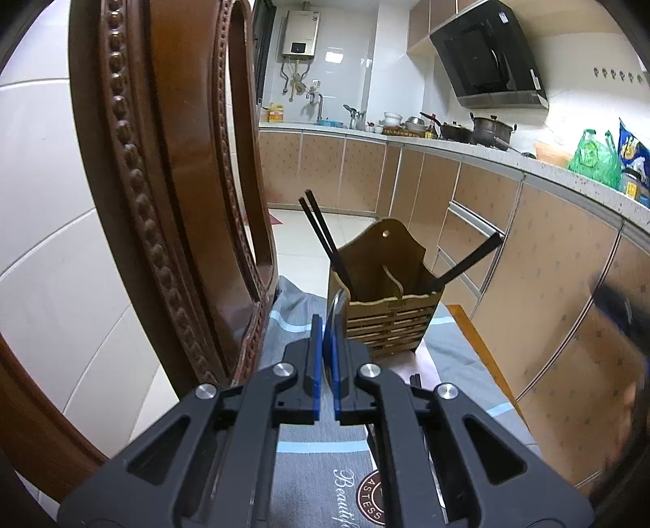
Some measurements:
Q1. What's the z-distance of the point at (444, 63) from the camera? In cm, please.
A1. Approx. 132.6 centimetres.

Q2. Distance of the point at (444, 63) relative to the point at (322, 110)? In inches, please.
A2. Approx. 52.5 inches.

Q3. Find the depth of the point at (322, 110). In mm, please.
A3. Approx. 2257 millimetres.

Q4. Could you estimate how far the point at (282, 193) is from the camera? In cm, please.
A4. Approx. 221.8 centimetres.

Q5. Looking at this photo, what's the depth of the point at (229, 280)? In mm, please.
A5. Approx. 219 millimetres.

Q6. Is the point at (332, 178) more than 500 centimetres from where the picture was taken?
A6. Nope.

